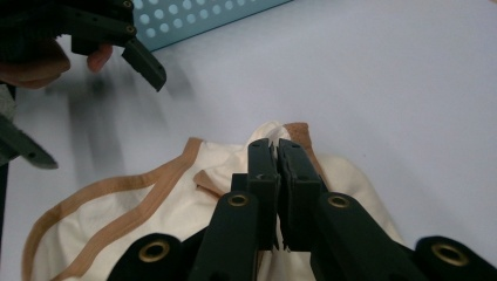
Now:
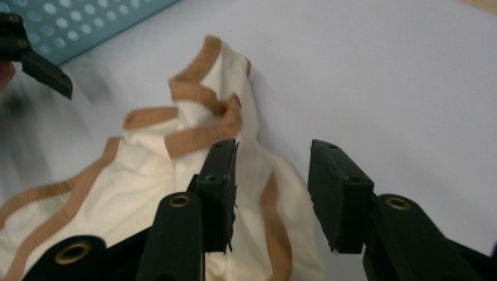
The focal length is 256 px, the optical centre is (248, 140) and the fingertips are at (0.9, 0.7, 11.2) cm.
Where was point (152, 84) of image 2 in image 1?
[235, 88]
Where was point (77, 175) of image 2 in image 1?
[153, 171]
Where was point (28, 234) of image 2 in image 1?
[102, 227]
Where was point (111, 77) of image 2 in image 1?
[194, 74]
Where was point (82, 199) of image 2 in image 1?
[161, 200]
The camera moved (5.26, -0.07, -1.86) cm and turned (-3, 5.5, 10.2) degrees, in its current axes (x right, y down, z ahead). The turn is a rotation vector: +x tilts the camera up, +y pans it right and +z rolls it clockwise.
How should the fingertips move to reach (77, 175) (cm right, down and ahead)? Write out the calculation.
Match in image 1: (153, 171)
Lens distortion: small
Without the rotation = (153, 171) rotated by (3, -5.5, -10.2) degrees = (131, 178)
Shift in x = 131 − 77 = 54 px
Pixels from centre = 131 − 248 = -117 px
Depth = (focal length × move right − pixels from centre × move ahead) / shift = (256 × 5.26 − (-117) × (-1.86)) / 54 = (1346.56 − 217.62) / 54 = 1128.94 / 54 = 20.9 cm
Right of the camera = (x − centre x) × depth / focal length = (77 − 248) × 20.9 / 256 = -14.0 cm
Down from the camera = (y − centre y) × depth / focal length = (175 − 140) × 20.9 / 256 = 2.9 cm
From the fingertips = (right, down, depth) − fingertips = (-14.0, 2.9, 20.9) − (0.9, 0.7, 11.2) = (-14.9, 2.2, 9.7) cm
If I closed now, would that point be between the fingertips? no
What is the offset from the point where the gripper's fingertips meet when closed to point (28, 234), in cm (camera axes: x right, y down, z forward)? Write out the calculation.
Match in image 1: (102, 227)
Lens distortion: small
Without the rotation = (102, 227) rotated by (3, -5.5, -10.2) degrees = (89, 244)
Shift in x = 89 − 28 = 61 px
Pixels from centre = 89 − 248 = -159 px
Depth = (focal length × move right − pixels from centre × move ahead) / shift = (256 × 5.26 − (-159) × (-1.86)) / 61 = (1346.56 − 295.74) / 61 = 1050.82 / 61 = 17.2 cm
Right of the camera = (x − centre x) × depth / focal length = (28 − 248) × 17.2 / 256 = -14.8 cm
Down from the camera = (y − centre y) × depth / focal length = (234 − 140) × 17.2 / 256 = 6.3 cm
From the fingertips = (right, down, depth) − fingertips = (-14.8, 6.3, 17.2) − (0.9, 0.7, 11.2) = (-15.7, 5.6, 6.0) cm
If I closed now, would that point be between the fingertips? no
